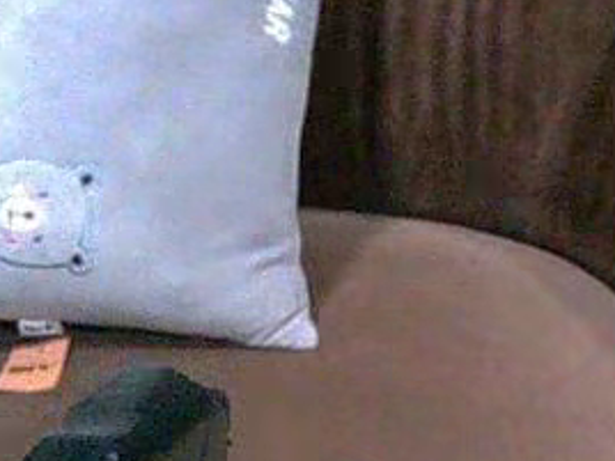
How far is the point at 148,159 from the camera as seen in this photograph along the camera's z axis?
0.62 metres

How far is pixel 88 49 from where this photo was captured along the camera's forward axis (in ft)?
2.07

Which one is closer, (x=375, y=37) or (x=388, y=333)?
(x=388, y=333)

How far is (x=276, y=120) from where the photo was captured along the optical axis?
655mm

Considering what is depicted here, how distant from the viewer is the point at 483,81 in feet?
2.56

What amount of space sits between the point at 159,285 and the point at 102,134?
10.0cm

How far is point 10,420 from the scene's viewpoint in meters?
0.60

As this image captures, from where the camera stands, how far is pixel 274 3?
66.1 centimetres

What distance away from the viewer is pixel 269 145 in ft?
2.13

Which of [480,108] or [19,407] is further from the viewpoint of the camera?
[480,108]

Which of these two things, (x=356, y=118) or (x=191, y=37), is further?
(x=356, y=118)

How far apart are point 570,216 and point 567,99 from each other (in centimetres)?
9.7

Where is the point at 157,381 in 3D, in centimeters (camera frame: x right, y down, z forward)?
(-1.5, 1.5, 9.5)

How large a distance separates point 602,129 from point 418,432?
31.2 cm

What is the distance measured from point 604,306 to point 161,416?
69.1cm

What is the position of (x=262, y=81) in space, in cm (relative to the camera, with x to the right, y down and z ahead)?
(-2.7, -9.8, 65.1)

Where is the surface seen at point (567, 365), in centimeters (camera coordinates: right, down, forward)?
(18.6, 9.6, 64.4)

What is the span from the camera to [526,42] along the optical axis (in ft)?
2.50

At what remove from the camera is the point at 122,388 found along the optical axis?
9.3cm

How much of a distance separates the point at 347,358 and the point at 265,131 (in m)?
0.16

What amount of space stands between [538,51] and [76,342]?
1.379 ft
